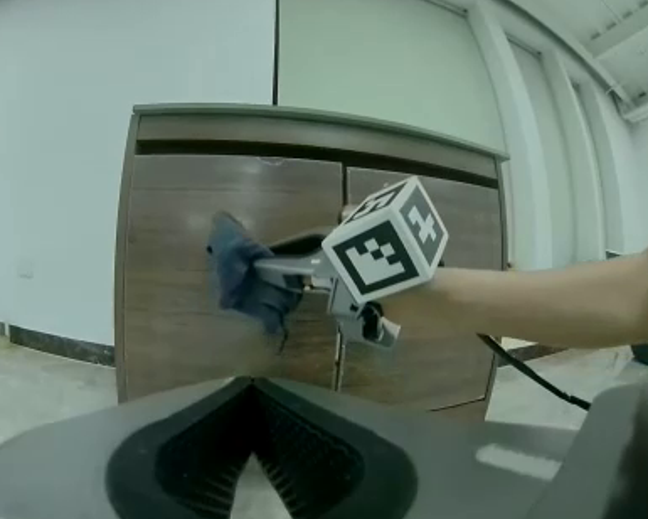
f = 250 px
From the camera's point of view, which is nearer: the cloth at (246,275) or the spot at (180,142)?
The cloth at (246,275).

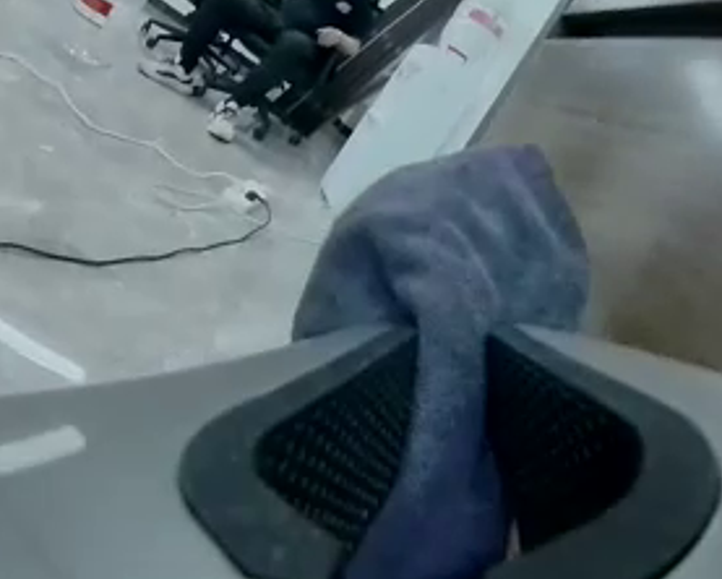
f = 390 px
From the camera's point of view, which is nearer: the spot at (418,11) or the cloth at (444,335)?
The cloth at (444,335).

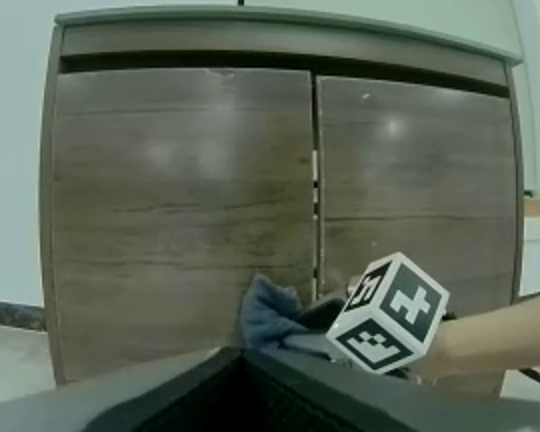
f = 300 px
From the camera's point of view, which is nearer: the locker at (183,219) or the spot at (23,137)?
The locker at (183,219).

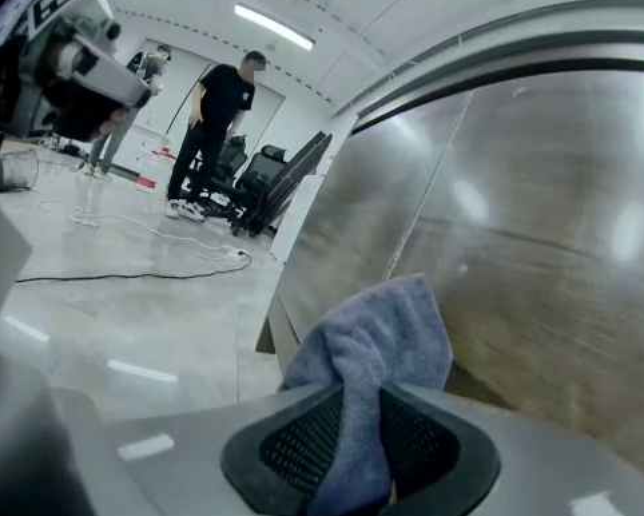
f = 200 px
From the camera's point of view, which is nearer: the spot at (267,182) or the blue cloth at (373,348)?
The blue cloth at (373,348).

